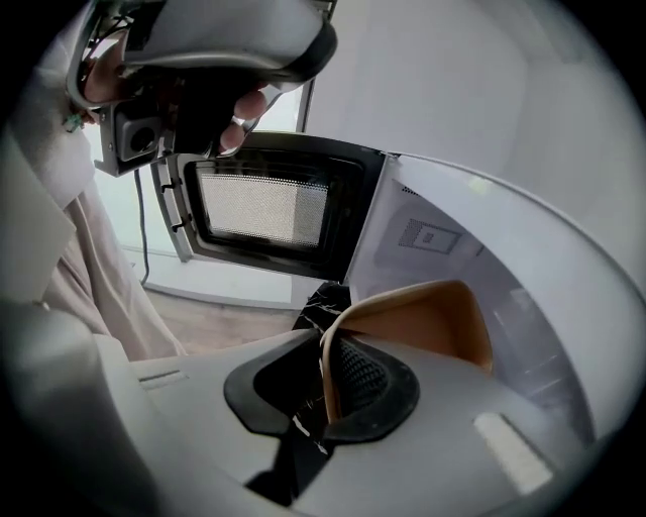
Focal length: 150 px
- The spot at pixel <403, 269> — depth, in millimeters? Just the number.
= 280
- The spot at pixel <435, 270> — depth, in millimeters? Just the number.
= 286
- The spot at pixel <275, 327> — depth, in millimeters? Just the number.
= 880
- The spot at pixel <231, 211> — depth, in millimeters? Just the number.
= 237
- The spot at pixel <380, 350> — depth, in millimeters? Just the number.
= 73
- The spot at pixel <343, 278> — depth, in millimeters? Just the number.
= 292
